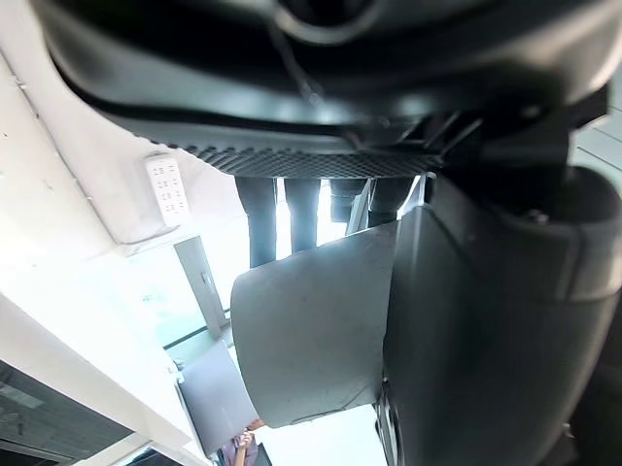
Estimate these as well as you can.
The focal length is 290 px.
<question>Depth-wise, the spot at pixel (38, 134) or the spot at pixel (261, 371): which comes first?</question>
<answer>the spot at pixel (261, 371)</answer>
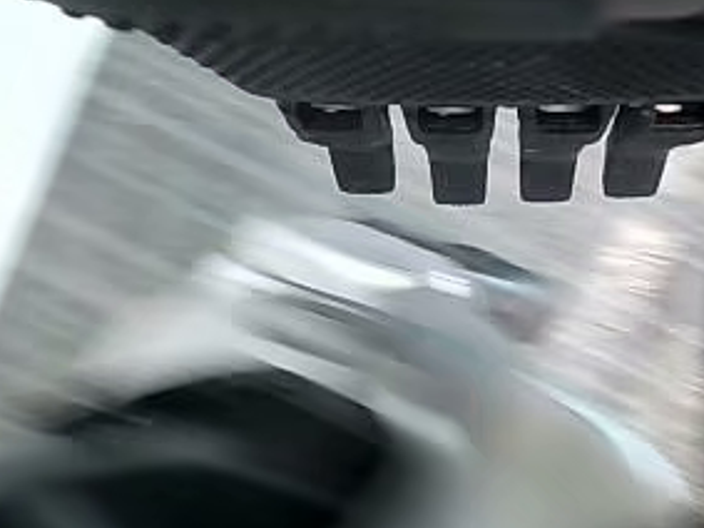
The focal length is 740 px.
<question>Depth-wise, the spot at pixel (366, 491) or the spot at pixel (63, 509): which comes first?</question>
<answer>the spot at pixel (63, 509)</answer>
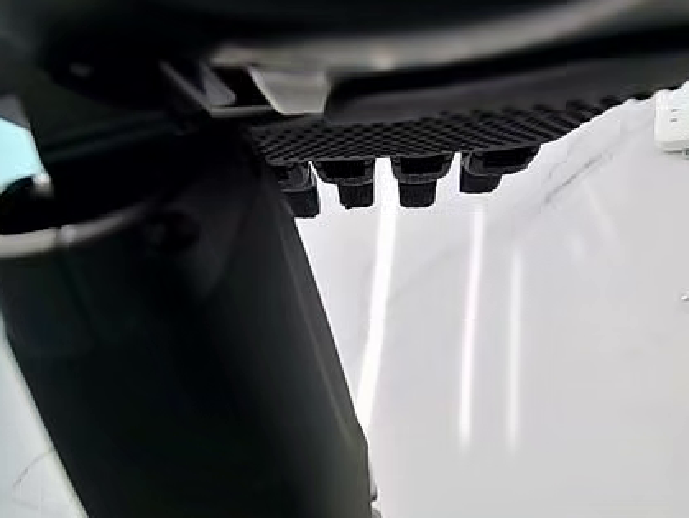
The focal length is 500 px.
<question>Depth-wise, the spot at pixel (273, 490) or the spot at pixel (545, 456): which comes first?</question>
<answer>the spot at pixel (273, 490)</answer>
